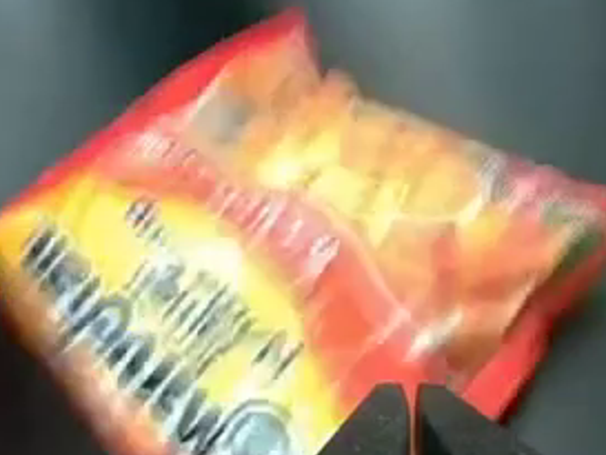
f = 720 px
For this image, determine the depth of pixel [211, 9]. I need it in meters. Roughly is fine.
0.28 m

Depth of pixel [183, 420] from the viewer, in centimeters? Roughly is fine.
15 cm

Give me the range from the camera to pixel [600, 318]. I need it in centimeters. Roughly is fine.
18 cm

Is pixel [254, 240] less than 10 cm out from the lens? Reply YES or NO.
NO

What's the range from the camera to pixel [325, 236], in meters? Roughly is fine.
0.16 m

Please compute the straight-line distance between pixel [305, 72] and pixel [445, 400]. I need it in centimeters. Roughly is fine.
14 cm

